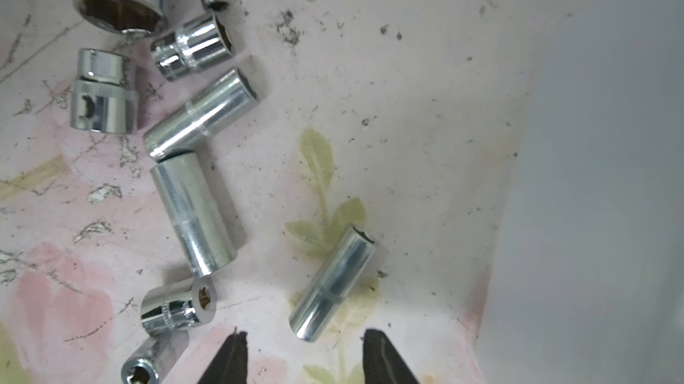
### Would a rightward swipe starting at the slim chrome socket located at (179, 177), as seen by the camera, head toward the shiny socket located at (332, 283)?
yes

### Would a right-to-left scan of this photo reach the shiny socket located at (332, 283) before the slim chrome socket located at (179, 177)?
yes

### If you rotated this photo by 180 degrees, would the shiny socket located at (332, 283) be the higher of the two, compared with the slim chrome socket located at (179, 177)?
yes

